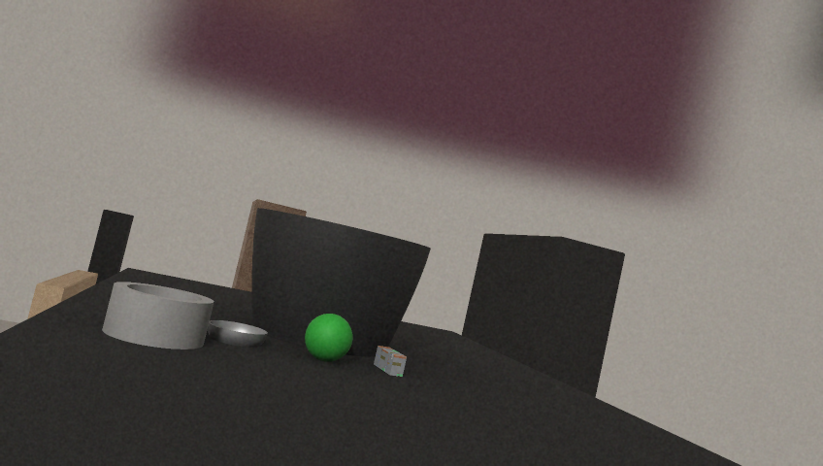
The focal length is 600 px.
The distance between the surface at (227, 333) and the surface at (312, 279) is 130 millimeters.
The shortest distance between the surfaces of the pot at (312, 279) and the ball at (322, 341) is 29 millimeters.
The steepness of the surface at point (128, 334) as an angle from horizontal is 90°.
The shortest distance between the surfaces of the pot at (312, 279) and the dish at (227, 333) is 43 millimeters.
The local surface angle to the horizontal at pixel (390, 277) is 80°.
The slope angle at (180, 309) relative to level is 90°.
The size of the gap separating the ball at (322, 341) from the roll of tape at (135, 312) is 112 millimeters.
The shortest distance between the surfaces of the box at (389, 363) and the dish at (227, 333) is 139 millimeters.
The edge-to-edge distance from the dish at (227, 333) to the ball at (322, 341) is 46 millimeters.
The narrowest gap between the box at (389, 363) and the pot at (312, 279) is 38 millimeters.
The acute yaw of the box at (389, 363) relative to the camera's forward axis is 26°.
